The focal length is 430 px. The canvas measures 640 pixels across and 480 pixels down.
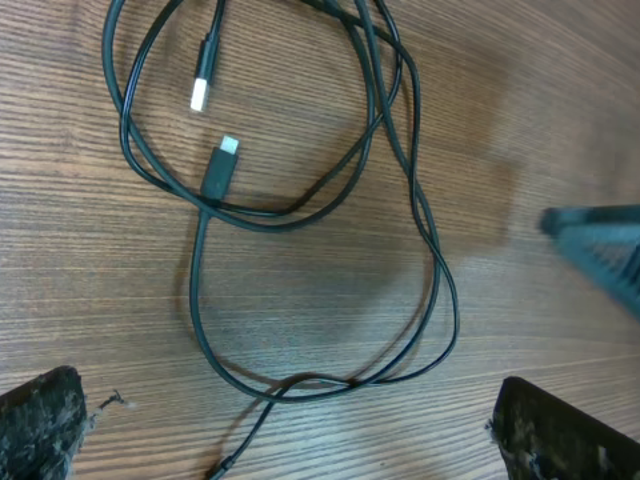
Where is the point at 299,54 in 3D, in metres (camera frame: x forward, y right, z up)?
(0.213, -0.010, 0.092)

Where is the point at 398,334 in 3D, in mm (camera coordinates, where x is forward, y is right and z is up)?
(303, 54, -65)

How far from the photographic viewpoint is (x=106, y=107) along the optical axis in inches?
6.90

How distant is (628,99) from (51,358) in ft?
1.488

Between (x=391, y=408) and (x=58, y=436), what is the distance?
274mm

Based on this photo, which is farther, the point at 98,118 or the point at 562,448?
the point at 98,118

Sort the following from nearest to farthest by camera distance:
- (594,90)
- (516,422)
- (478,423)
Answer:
(516,422)
(594,90)
(478,423)

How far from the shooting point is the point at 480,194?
0.309 metres

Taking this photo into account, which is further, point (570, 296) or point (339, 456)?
point (570, 296)

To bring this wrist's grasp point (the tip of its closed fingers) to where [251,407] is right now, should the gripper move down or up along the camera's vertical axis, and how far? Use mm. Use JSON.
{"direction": "down", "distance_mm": 66}

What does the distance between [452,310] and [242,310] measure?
0.168 m

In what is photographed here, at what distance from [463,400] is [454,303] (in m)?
0.099

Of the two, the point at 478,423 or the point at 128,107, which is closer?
the point at 128,107

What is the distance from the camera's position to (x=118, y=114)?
17.8 cm

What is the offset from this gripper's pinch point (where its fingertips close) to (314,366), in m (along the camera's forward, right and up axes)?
(0.176, 0.002, -0.045)

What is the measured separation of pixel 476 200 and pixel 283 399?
18.7 centimetres

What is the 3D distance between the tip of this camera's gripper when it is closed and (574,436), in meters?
0.053

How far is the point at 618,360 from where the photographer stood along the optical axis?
0.499 metres

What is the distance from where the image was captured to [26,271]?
17.5 cm

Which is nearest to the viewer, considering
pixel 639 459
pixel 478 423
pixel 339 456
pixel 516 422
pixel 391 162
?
pixel 639 459

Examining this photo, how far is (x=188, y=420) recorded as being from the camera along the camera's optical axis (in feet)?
0.771

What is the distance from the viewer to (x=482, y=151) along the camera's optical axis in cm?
29.8

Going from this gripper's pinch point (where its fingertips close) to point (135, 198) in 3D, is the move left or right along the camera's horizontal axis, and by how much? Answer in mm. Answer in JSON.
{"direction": "left", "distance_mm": 77}

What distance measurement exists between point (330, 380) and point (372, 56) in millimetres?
196

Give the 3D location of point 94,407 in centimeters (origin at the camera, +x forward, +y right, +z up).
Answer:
(20.6, -11.1, -8.2)

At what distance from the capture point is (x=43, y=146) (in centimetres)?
16.7

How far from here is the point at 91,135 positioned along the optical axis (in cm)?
17.5
